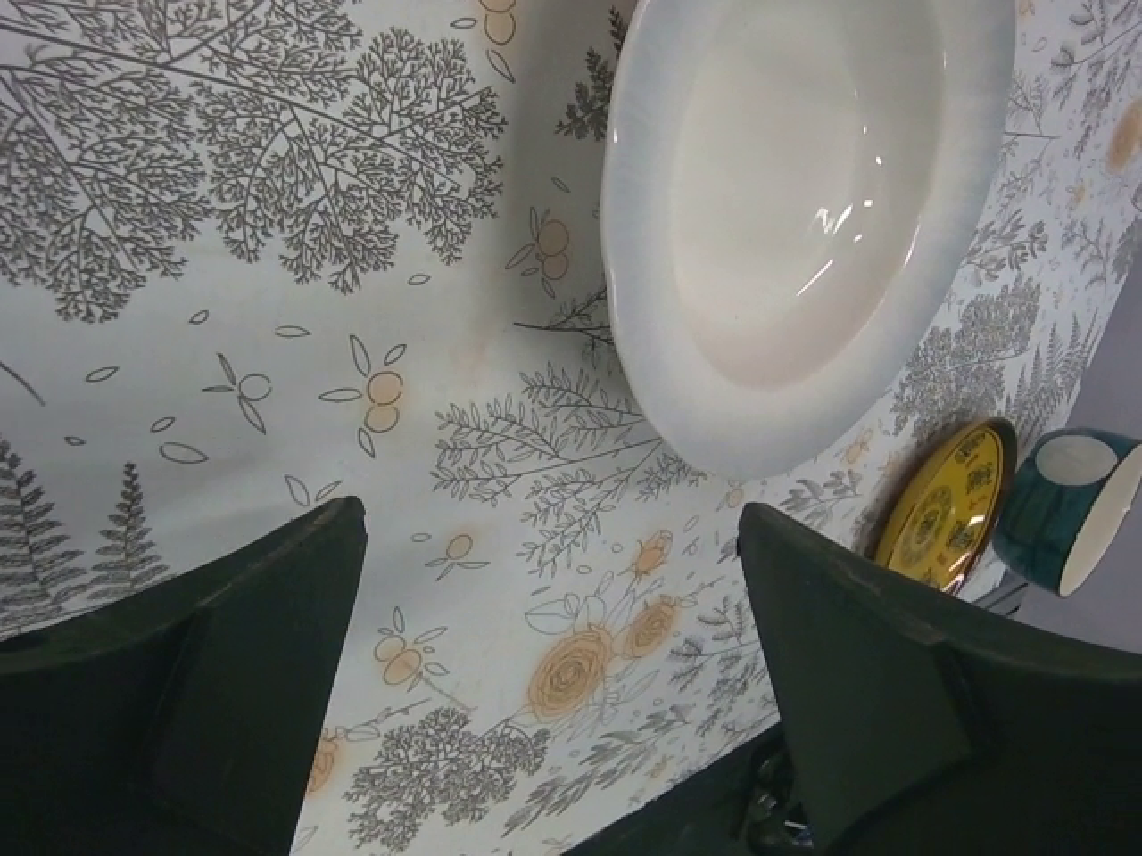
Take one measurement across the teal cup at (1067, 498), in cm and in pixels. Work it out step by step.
True size ≈ 10.6 cm
Opposite edges: (1026, 578), (1103, 431)
Apparent size = √((1103 − 1026)² + (578 − 431)²) = 166 px
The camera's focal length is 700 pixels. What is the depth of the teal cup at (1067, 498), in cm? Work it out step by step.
Distance from the camera = focal length × true size / apparent size = 700 × 10.6 / 166 = 44.7 cm
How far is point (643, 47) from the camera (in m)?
0.142
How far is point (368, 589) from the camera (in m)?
0.196
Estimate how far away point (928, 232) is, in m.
0.249
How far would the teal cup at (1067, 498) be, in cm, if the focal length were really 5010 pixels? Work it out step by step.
Distance from the camera = focal length × true size / apparent size = 5010 × 10.6 / 166 = 319.9 cm
